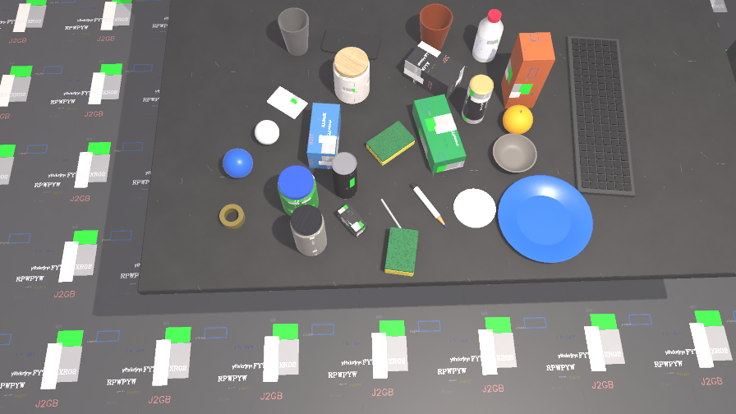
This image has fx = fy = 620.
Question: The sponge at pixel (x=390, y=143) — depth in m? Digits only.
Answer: 1.44

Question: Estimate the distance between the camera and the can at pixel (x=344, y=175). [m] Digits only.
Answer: 1.29

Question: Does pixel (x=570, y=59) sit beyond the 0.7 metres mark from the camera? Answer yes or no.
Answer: yes

